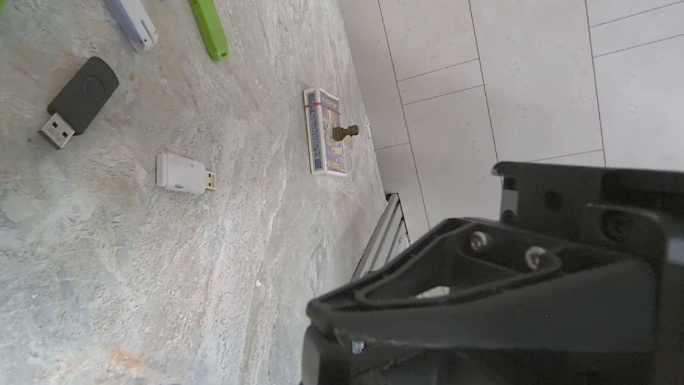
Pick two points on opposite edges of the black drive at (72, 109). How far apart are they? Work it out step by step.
True size ≈ 4.7 cm
Endpoints: (48, 139), (109, 67)
Apparent size = √((109 - 48)² + (139 - 67)²) = 94 px
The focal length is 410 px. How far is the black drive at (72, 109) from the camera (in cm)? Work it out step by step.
Depth = focal length · true size / apparent size = 410 · 4.7 / 94 = 20.5 cm
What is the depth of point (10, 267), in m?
0.165
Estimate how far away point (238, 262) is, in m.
0.295
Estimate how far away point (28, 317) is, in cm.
16.9
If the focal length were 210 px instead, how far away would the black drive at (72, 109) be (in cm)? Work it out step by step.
Depth = focal length · true size / apparent size = 210 · 4.7 / 94 = 10.5 cm
